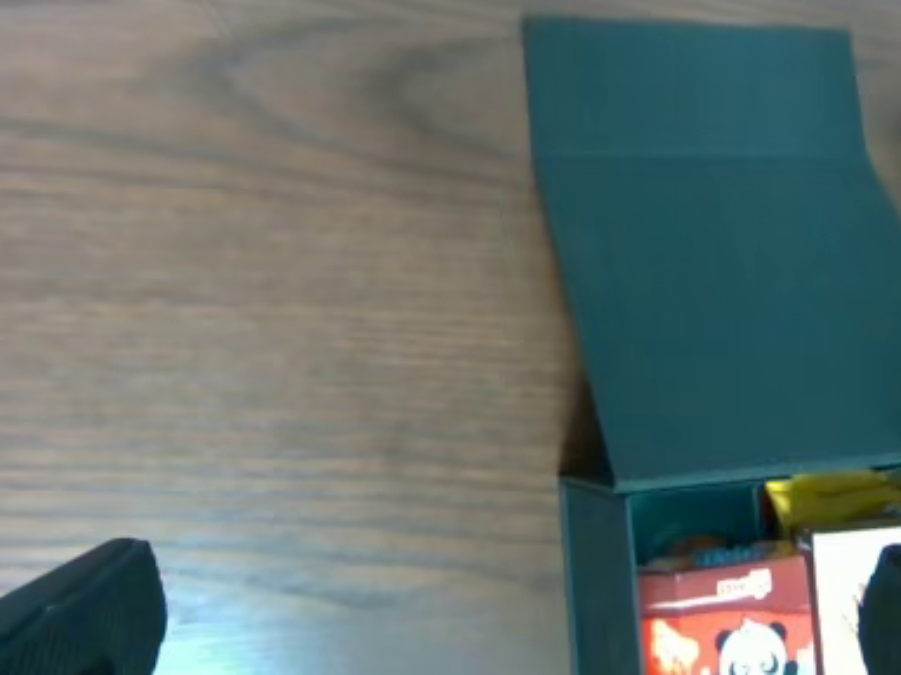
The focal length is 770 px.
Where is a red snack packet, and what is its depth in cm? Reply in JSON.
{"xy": [727, 617], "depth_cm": 29.7}
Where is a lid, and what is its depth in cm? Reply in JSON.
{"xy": [779, 357], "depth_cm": 35.0}
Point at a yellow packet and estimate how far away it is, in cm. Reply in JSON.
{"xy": [843, 496], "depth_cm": 35.0}
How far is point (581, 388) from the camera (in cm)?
38.9
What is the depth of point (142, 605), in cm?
9.4
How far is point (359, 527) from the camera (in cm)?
35.7
